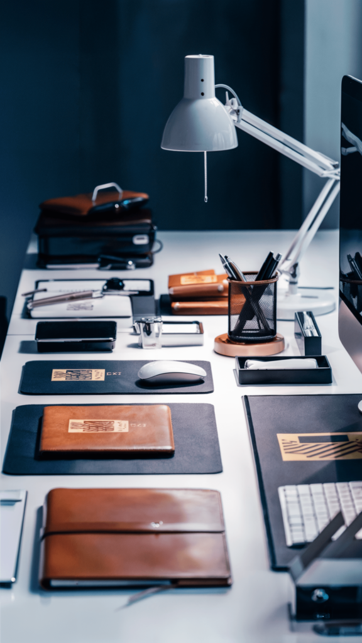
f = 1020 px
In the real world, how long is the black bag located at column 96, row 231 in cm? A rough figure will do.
28

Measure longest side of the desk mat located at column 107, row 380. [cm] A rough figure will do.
32

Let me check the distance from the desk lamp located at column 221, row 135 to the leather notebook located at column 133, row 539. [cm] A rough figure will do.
84

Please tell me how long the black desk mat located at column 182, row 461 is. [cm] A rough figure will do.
31

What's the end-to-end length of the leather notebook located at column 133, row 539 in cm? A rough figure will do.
23

